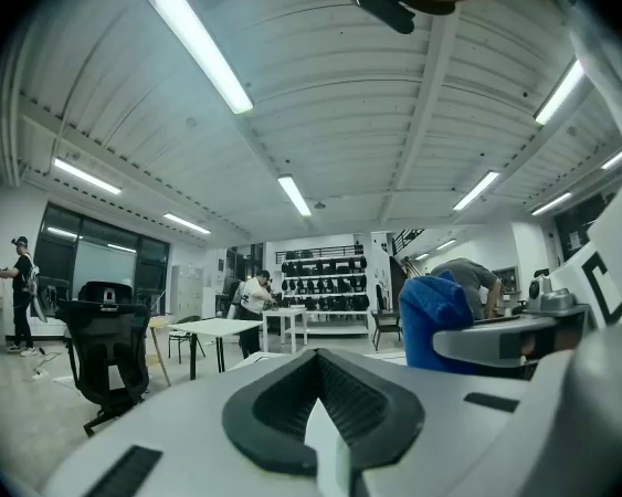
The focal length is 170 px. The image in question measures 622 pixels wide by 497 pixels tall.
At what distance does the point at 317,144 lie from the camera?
2.01 m

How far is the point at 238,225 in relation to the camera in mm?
4208

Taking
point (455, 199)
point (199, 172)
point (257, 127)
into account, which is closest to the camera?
point (257, 127)

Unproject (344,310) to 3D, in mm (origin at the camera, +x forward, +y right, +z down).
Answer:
(3539, 749, 1402)

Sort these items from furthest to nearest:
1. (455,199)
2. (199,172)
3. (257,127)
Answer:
(455,199), (199,172), (257,127)

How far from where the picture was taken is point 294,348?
7.818 ft

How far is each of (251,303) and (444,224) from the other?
4846 mm

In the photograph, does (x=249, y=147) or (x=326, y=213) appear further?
(x=326, y=213)

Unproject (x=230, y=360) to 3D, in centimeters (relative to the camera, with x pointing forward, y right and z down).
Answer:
(212.6, -128.2, 173.6)

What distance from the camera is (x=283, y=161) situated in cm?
228.3

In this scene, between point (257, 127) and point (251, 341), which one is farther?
point (251, 341)

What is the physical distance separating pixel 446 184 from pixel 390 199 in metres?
1.12

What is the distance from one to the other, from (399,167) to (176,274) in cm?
540.5

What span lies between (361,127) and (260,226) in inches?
133.35

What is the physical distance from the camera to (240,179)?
2.59 meters

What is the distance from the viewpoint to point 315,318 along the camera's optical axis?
14.572ft

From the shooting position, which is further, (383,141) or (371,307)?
(371,307)

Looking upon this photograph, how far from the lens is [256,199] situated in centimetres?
319.2

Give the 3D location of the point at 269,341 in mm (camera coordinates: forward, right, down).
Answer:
(3149, -901, 1967)

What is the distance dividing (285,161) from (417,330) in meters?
2.58

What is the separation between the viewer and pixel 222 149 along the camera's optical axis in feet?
6.37

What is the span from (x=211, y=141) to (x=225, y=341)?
3.58 m

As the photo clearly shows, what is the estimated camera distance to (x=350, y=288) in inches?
142.39
